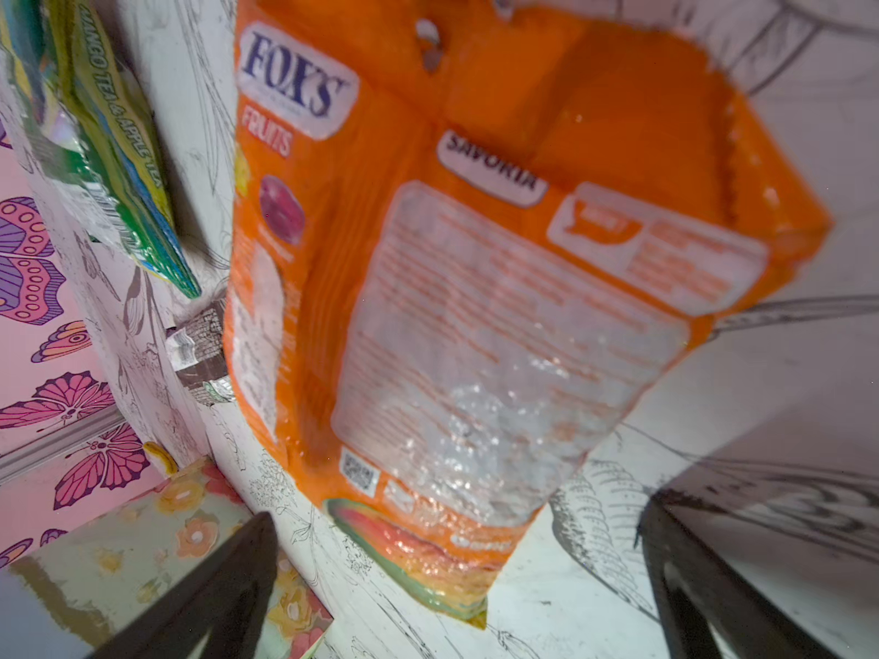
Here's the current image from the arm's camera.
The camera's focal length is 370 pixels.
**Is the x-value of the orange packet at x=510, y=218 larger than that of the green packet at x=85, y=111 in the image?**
yes

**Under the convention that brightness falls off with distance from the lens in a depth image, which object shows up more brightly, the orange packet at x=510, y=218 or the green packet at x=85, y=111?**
the orange packet

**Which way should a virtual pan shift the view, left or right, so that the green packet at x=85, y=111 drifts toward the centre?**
left

